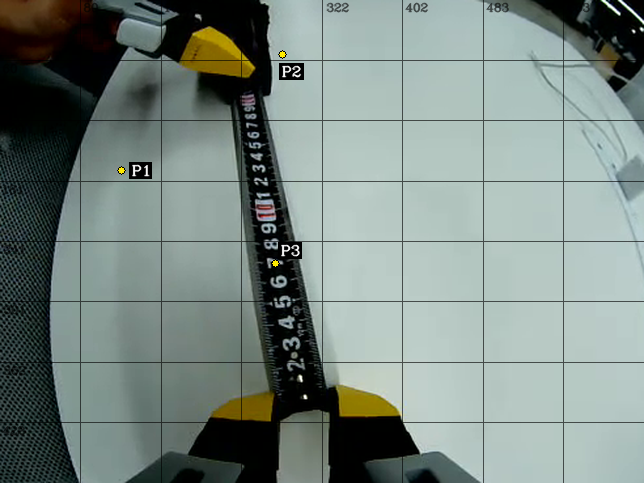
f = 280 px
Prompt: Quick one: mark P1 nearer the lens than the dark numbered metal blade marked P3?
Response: no

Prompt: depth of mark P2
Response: approx. 21.6 centimeters

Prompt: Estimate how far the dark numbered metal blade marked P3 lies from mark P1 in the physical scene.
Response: approx. 15.8 centimeters

